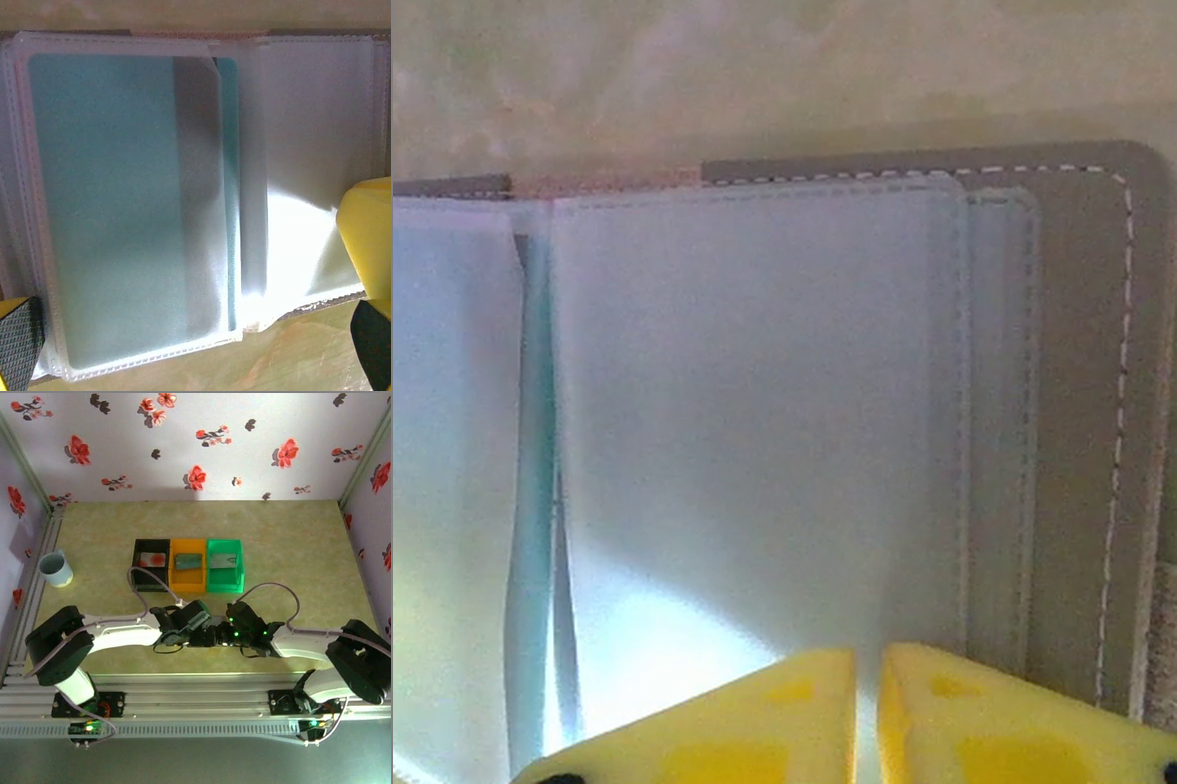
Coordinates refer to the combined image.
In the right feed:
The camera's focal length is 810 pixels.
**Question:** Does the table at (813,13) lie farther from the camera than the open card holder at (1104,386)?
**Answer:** Yes

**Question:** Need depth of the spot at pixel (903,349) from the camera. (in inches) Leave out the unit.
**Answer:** 3.4

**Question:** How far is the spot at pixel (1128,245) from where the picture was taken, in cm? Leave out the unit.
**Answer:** 7.7

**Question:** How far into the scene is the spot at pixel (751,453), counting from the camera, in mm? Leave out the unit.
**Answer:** 98

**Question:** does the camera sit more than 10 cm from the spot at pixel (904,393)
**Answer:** No

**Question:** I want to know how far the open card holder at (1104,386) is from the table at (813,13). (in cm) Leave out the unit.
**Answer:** 6.0

